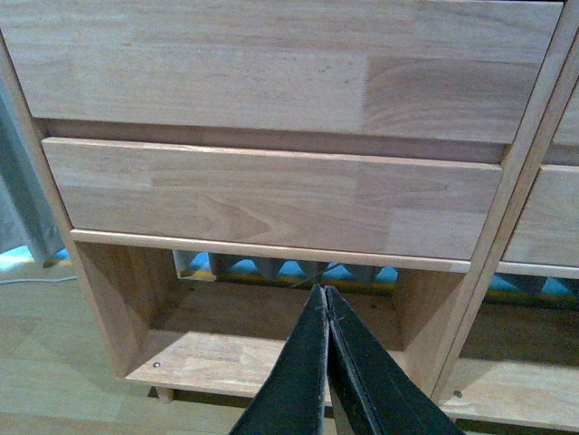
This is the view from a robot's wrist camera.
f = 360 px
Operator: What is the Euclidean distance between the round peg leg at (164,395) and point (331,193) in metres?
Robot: 0.596
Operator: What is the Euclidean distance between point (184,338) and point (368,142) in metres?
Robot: 0.609
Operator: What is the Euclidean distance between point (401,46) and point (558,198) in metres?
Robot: 0.260
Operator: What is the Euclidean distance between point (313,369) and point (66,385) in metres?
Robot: 0.943
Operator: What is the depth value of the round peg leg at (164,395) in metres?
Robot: 0.750
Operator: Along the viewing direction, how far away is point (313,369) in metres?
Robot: 0.068
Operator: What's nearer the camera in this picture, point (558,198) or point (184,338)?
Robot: point (558,198)
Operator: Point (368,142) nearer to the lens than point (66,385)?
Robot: yep
